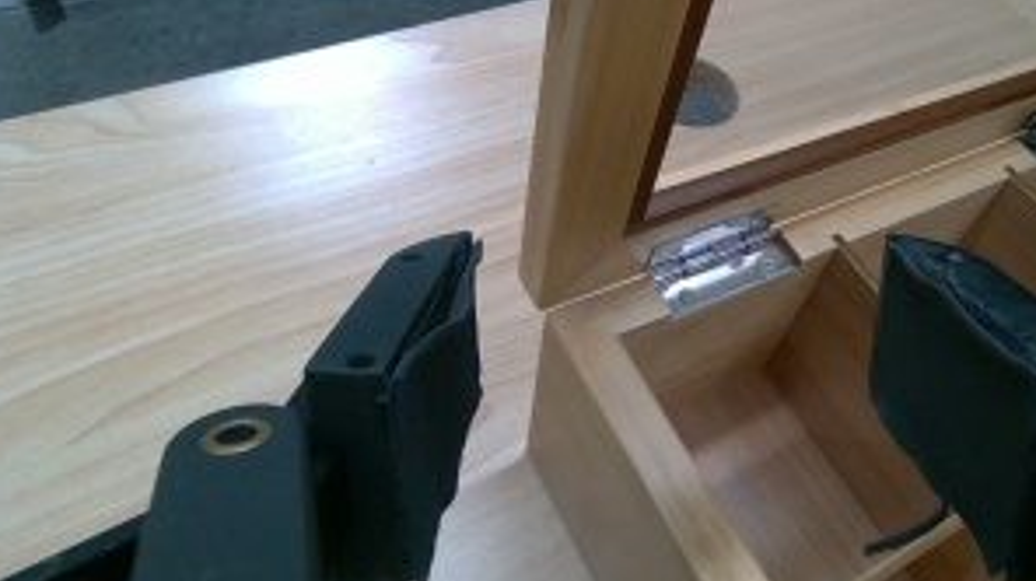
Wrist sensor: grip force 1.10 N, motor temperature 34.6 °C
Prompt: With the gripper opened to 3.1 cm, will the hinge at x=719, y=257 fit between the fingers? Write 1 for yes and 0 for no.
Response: 1

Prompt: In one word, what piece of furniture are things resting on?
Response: Table

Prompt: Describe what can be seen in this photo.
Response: A light wooden box with divided compartments sits on a pale wood-grain table, with its framed lid raised on metal hinges. Two black gripper fingers reach into the view from the left and right. A dark grey floor shows at the top left.

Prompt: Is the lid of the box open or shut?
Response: It is open.

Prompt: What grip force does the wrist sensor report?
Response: The reported grip force is 1.10 N.

